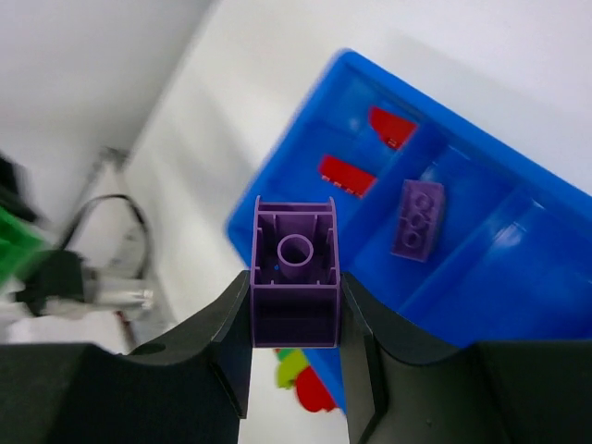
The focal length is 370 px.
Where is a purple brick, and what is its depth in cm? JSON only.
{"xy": [422, 199], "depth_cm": 29.6}
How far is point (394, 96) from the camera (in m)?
0.274
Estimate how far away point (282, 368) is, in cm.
35.4
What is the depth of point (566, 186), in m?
0.188
